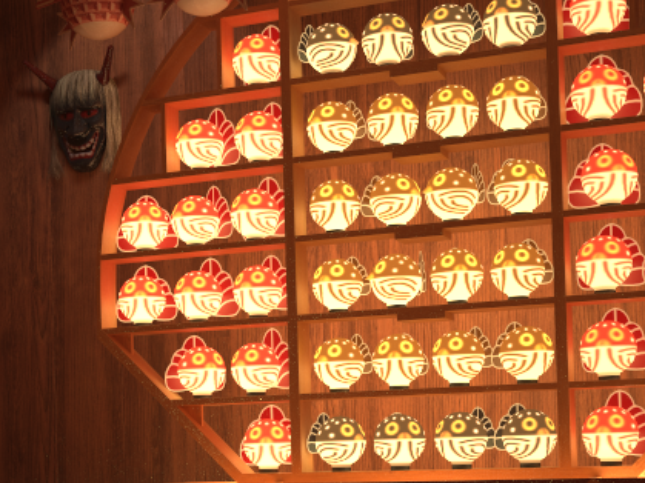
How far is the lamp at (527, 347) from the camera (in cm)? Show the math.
Edge pixels: (499, 335), (551, 365)
Real size ~ 15.8 cm
Size in the image = sqrt((551 - 499)**2 + (365 - 335)**2) = 60 px
Focal length ~ 1360 px
Distance = focal length * real size / size in the image = 1360 * 15.8 / 60 = 358.1 cm
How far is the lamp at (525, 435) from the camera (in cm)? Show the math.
Edge pixels: (501, 417), (550, 452)
Real size ~ 15.8 cm
Size in the image = sqrt((550 - 501)**2 + (452 - 417)**2) = 60 px
Distance = focal length * real size / size in the image = 1360 * 15.8 / 60 = 358.1 cm
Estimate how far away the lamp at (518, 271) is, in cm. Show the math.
Edge pixels: (495, 285), (545, 252)
Real size ~ 15.9 cm
Size in the image = sqrt((545 - 495)**2 + (285 - 252)**2) = 60 px
Distance = focal length * real size / size in the image = 1360 * 15.9 / 60 = 360.4 cm
